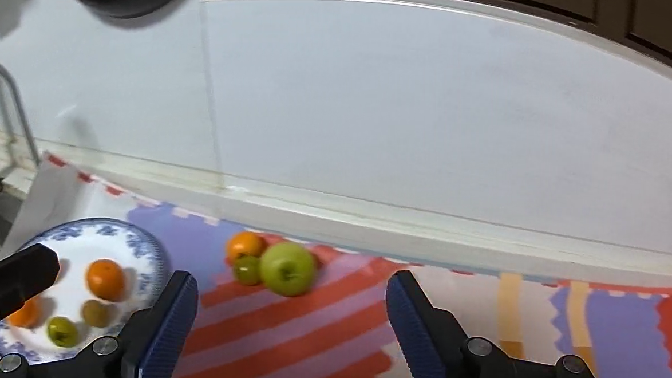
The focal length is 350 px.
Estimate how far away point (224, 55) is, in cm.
30.8
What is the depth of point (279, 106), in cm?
31.8
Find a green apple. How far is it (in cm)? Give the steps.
Position in the image: (288, 266)
Endpoints: (259, 268), (316, 268)
Span in the image = 316 - 259 = 57 px
Physical span ≈ 5.0 cm
Distance = focal length × physical span / span in the image = 350 × 5.0 / 57 = 30.7 cm
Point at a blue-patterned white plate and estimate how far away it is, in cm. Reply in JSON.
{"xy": [78, 242], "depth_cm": 36.5}
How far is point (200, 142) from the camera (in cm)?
37.2
